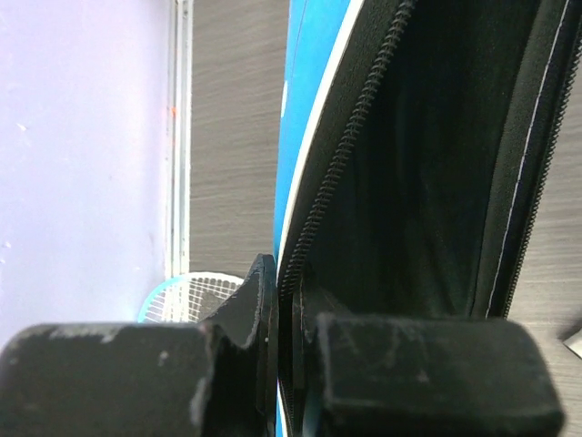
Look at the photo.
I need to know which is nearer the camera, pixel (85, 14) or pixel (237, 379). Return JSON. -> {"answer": "pixel (237, 379)"}
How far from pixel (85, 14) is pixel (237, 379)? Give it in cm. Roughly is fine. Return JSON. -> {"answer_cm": 52}
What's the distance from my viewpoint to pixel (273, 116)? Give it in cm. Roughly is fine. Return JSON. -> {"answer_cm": 43}
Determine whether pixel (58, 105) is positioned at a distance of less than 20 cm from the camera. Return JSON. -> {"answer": false}
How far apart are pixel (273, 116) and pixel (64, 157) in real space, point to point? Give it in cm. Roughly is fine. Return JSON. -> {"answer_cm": 24}
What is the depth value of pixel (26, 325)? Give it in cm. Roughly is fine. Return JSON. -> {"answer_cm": 35}
